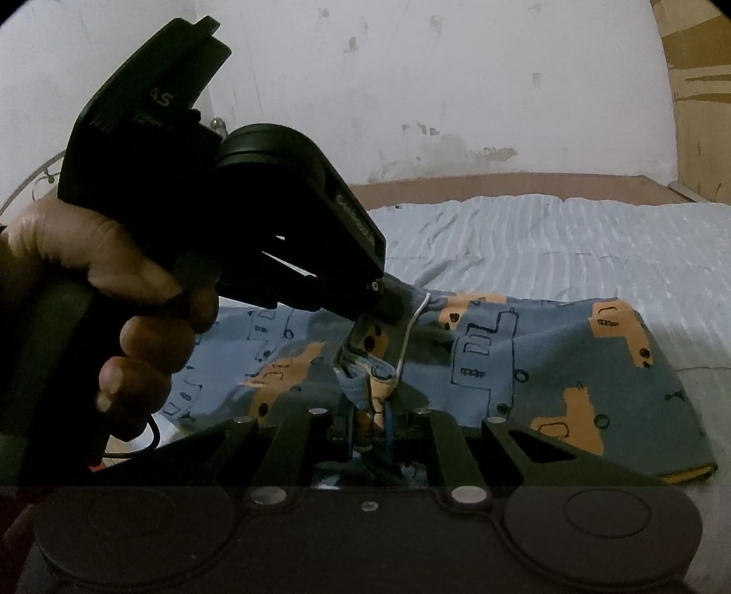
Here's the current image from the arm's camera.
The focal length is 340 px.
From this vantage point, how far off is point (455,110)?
122.5 cm.

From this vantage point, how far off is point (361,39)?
117.5 cm.

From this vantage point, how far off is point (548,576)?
3.2 cm.

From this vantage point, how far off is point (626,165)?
100.7 cm.

